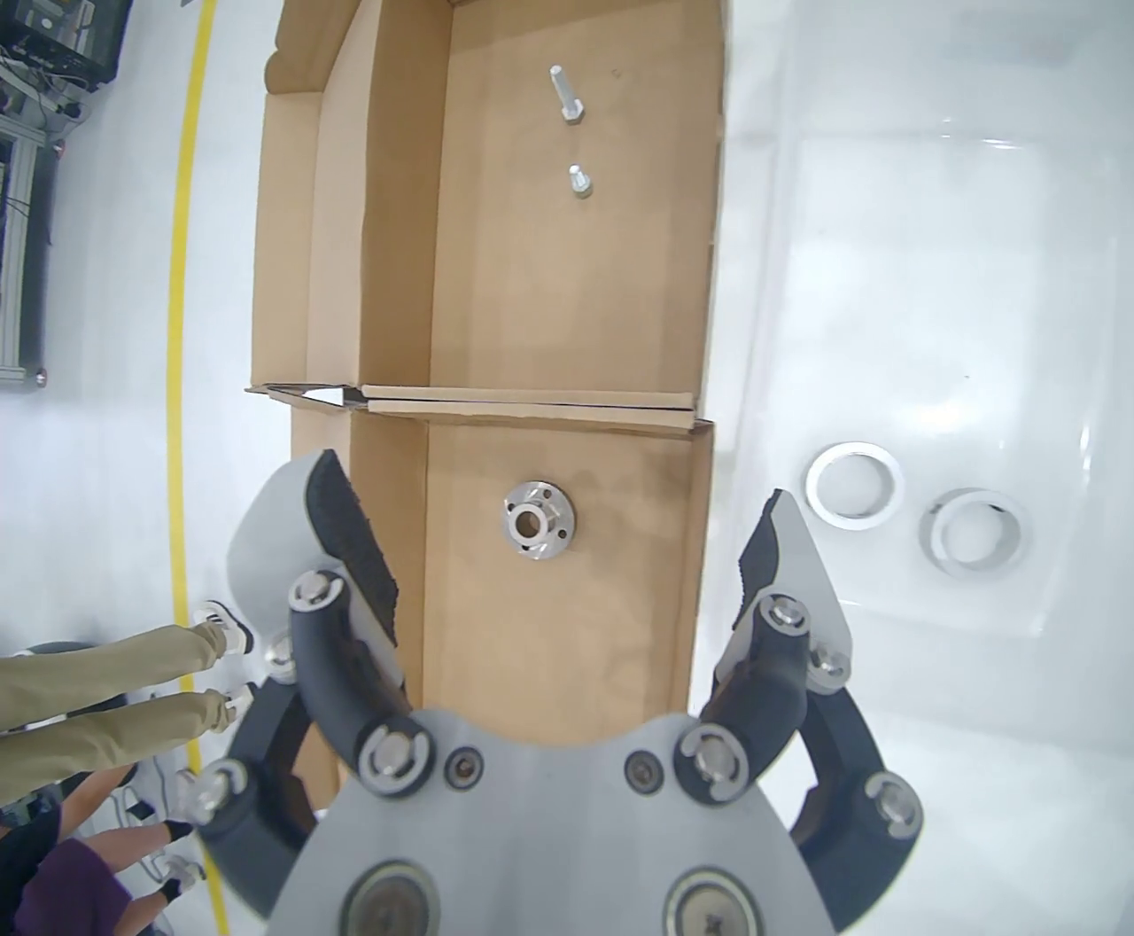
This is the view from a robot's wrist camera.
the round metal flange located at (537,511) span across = 4.9 cm
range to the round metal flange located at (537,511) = 28.5 cm
